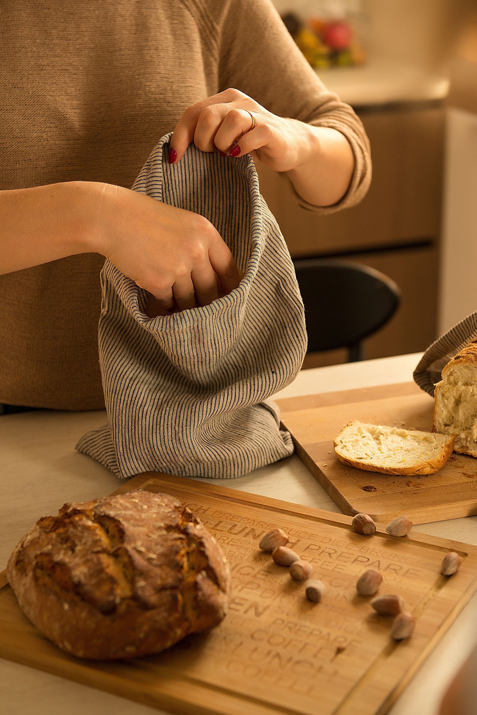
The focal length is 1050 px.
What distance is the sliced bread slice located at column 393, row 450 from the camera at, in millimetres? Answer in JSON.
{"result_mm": 1070}
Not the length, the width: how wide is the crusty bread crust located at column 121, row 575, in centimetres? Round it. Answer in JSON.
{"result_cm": 18}
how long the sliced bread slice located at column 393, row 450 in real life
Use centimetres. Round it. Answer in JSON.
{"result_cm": 12}
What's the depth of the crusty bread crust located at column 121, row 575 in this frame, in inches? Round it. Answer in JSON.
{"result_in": 33}
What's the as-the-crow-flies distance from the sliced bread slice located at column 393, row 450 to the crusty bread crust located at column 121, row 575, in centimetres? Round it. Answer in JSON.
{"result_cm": 35}
